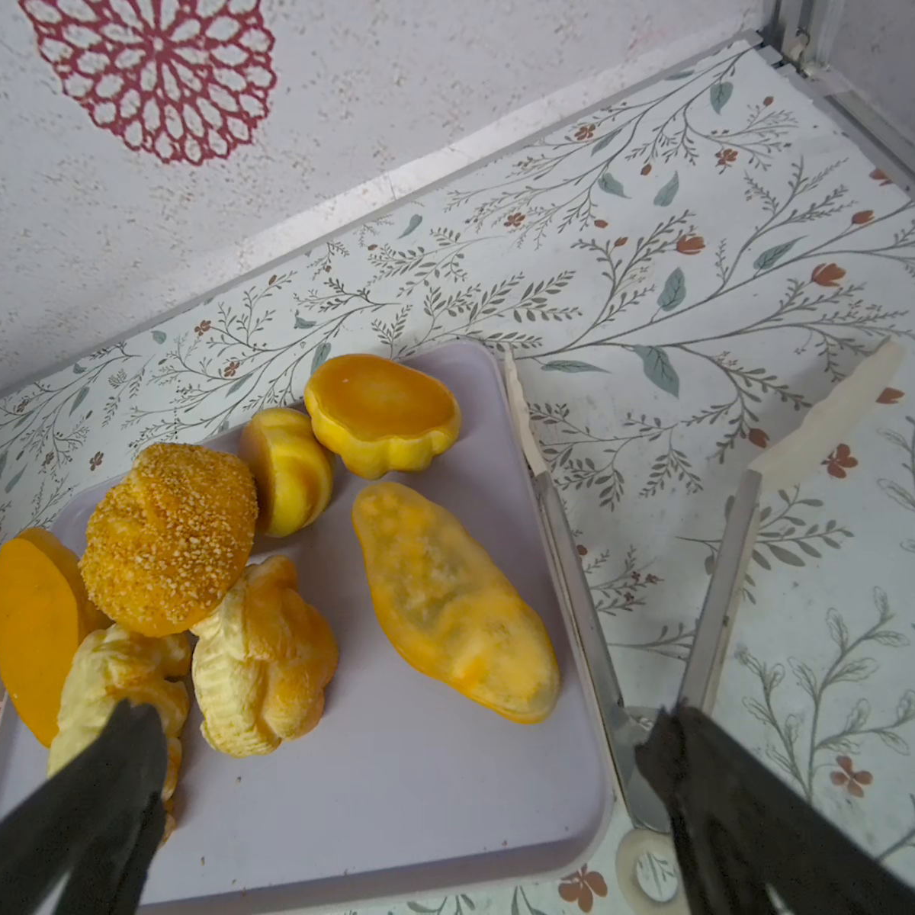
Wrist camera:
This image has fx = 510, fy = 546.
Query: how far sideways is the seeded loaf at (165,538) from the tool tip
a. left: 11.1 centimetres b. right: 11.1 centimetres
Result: a
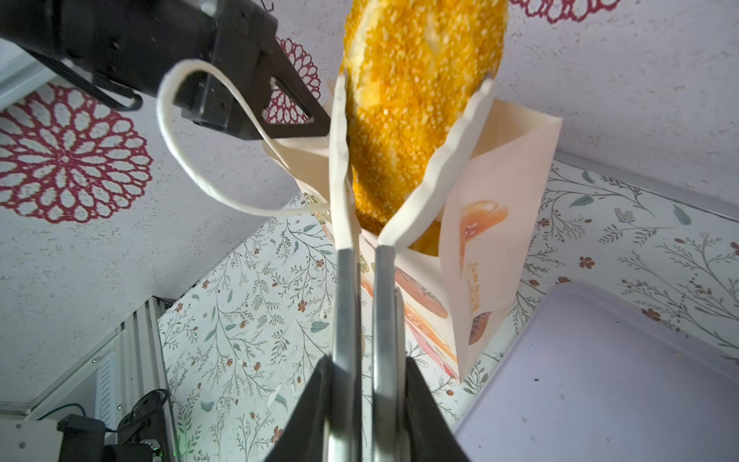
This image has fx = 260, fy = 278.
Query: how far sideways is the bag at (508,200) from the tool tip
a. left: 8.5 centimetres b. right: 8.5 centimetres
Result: b
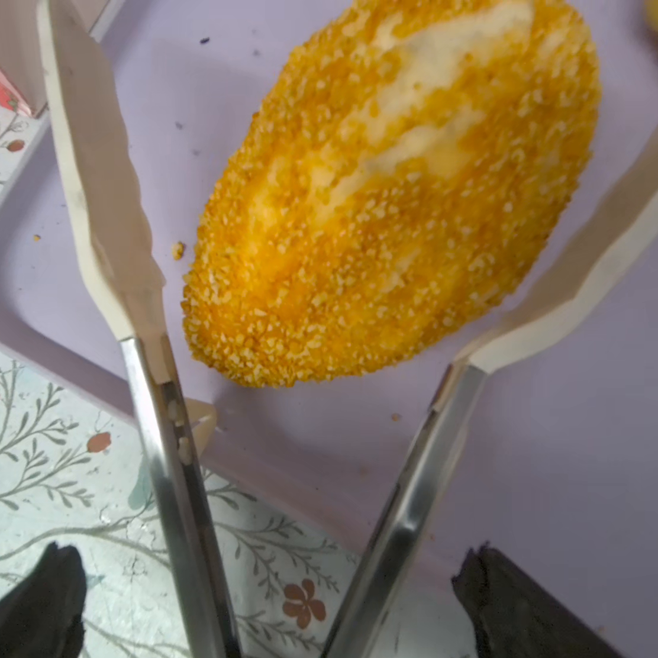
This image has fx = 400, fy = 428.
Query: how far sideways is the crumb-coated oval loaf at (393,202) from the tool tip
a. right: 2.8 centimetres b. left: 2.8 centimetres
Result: a
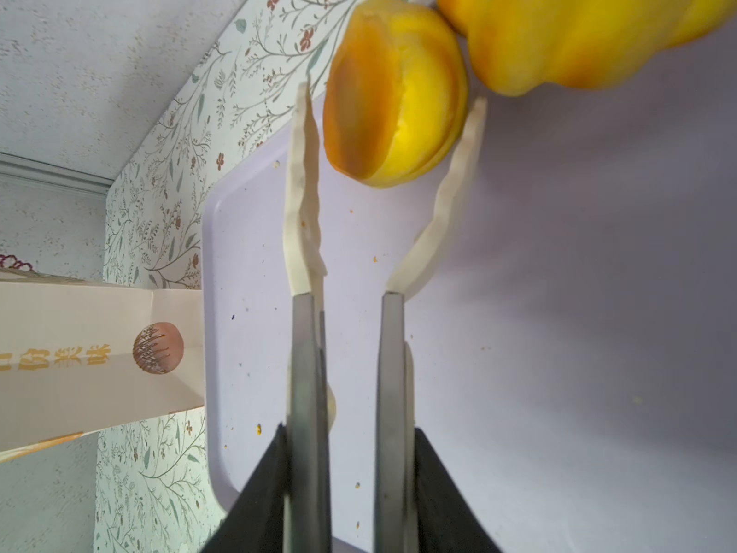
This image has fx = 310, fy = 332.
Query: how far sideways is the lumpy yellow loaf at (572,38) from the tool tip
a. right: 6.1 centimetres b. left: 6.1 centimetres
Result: a
